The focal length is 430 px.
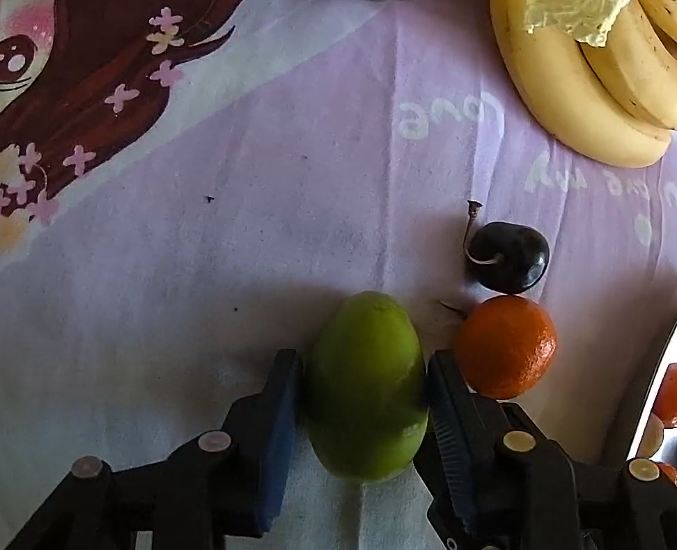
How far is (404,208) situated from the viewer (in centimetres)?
14.5

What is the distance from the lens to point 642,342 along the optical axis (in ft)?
0.61

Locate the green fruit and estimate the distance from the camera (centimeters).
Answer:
[366, 388], 11.1 centimeters

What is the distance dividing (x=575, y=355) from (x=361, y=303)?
0.11 meters

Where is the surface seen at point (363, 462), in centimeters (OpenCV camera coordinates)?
(0.6, 5.2, 11.1)

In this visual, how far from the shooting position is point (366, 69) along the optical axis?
14.4cm

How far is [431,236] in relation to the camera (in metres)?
0.15

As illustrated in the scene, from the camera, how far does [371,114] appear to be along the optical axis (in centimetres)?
14.3

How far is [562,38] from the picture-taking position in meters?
0.14

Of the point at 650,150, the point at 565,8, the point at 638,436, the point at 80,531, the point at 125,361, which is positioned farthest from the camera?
the point at 650,150

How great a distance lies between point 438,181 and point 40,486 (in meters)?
0.17

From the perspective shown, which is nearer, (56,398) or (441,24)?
(56,398)

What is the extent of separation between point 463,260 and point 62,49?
0.17 m

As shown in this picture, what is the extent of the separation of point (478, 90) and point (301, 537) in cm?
18.5

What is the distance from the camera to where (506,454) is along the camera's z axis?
0.07m

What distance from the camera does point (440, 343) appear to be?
14.7 centimetres

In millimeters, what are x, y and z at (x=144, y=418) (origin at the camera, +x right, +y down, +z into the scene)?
(-59, 43, 114)

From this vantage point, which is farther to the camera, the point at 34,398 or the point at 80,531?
the point at 34,398

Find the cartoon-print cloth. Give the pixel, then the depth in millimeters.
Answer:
[223, 220], 126 millimeters
